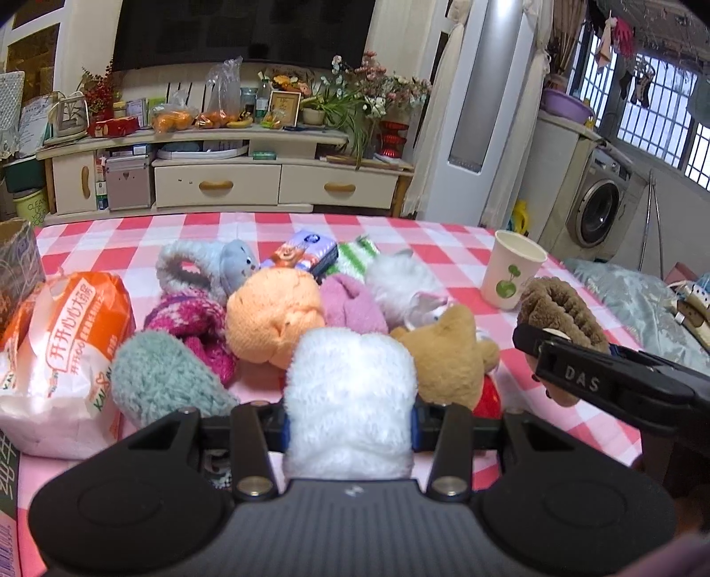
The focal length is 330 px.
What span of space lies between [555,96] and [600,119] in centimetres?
97.7

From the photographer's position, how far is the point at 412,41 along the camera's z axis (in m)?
1.23

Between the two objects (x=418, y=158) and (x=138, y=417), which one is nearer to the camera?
(x=138, y=417)

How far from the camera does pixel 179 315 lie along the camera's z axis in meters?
0.19

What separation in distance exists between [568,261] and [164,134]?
4.683ft

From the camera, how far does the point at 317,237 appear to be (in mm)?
332

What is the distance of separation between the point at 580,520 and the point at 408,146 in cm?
181.2

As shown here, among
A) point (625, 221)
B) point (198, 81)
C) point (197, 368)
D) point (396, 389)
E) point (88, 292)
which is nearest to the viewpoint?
point (396, 389)

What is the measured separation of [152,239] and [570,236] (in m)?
1.96

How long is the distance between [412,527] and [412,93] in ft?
5.29

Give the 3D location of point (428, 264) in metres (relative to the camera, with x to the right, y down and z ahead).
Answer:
(0.099, -0.062, 0.426)

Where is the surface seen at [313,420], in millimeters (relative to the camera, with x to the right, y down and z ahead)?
(-13, 36, 103)

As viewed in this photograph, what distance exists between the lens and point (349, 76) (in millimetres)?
1226

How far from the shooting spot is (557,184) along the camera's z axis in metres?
1.50

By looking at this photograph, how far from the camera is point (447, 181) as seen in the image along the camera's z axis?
4.467 feet

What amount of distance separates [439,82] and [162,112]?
115.9cm

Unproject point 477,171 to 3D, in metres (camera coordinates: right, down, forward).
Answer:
(0.551, -0.620, 1.313)

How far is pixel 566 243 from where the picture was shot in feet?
5.23

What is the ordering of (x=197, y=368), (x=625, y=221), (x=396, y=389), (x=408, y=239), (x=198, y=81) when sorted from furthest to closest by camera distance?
1. (x=625, y=221)
2. (x=198, y=81)
3. (x=408, y=239)
4. (x=197, y=368)
5. (x=396, y=389)

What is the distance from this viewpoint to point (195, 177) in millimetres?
1118

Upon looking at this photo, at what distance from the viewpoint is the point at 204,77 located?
1.10 m

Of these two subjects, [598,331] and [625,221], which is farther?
[625,221]

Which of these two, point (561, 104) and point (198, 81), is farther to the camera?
point (561, 104)
